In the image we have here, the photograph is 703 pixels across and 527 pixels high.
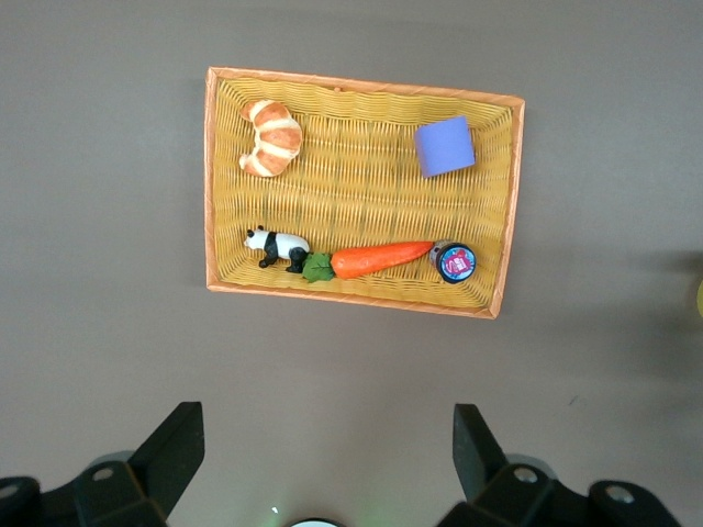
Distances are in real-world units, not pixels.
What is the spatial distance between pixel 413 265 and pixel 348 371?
194 mm

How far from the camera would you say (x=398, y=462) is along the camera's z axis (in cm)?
68.3

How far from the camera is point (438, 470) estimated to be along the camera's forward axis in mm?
683

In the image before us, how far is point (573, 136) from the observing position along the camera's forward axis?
58.6cm

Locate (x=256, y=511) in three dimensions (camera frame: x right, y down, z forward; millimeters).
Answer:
(-164, 406, 705)

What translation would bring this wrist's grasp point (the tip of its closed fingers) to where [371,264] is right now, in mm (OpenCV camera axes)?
(34, -68, 428)

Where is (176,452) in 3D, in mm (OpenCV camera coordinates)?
(-54, 56, 127)

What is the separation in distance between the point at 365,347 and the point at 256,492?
311mm

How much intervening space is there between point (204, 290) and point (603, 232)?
0.590 metres

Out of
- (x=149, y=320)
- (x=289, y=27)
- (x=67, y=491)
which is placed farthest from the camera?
(x=149, y=320)

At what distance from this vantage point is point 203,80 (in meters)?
0.584

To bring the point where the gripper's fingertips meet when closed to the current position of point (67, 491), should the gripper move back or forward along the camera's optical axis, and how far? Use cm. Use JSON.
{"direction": "back", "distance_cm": 6.0}

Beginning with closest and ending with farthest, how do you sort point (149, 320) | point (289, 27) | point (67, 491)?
point (67, 491) < point (289, 27) < point (149, 320)

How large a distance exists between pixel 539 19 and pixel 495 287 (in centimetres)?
36.1

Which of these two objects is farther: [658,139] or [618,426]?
[618,426]

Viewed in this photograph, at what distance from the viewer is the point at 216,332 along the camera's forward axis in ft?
2.130

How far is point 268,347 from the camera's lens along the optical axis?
0.652 meters

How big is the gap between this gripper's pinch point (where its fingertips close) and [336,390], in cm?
51.4

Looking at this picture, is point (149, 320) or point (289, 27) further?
point (149, 320)

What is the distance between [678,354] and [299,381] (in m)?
0.579

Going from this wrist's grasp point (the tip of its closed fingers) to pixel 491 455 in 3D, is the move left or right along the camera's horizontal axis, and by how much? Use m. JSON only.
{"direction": "right", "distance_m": 0.048}

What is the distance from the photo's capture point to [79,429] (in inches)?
26.94

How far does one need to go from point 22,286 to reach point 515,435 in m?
0.797

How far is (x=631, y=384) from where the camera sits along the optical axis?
0.650 metres

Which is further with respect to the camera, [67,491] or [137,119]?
[137,119]

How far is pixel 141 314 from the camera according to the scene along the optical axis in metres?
0.647

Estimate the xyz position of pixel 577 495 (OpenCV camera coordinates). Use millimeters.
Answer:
(56, 57, 106)
